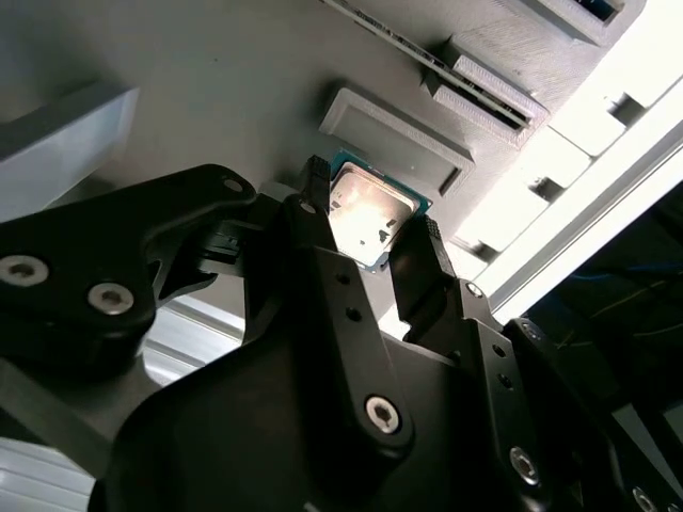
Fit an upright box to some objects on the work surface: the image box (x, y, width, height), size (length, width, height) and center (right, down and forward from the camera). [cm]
- gray plastic slot holder: [425, 42, 125, 107]; [3.8, 1.6, 2.6]; [4.8, -5.6, 14.3] cm

